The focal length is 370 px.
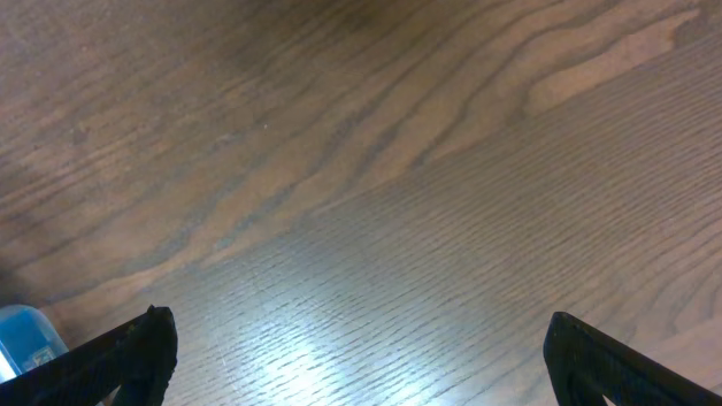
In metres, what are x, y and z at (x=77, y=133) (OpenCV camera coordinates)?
(-0.166, -0.041, 0.217)

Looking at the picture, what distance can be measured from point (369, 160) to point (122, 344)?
0.172m

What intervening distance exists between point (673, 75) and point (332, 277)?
25.0cm

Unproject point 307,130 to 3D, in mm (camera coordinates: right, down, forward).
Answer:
(-32, -44, 224)

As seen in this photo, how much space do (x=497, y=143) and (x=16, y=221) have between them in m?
0.295

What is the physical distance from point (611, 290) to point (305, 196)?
0.212m

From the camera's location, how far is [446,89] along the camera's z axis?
0.226 metres

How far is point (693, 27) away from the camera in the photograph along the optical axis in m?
0.231

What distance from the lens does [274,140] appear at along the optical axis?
224 mm

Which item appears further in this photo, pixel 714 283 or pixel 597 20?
pixel 714 283

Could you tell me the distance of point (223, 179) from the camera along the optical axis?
224 mm

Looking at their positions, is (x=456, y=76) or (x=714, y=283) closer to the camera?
(x=456, y=76)

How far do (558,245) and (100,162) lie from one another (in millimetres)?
289

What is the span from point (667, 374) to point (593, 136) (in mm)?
208

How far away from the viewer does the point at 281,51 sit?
21.8 cm

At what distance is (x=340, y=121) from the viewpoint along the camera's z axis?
0.737 ft

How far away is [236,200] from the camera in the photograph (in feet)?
0.743

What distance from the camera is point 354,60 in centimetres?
22.1

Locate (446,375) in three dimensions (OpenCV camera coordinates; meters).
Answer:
(0.057, 0.115, 0.248)

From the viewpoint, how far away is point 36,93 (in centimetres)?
21.3

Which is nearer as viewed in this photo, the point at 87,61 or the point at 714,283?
the point at 87,61
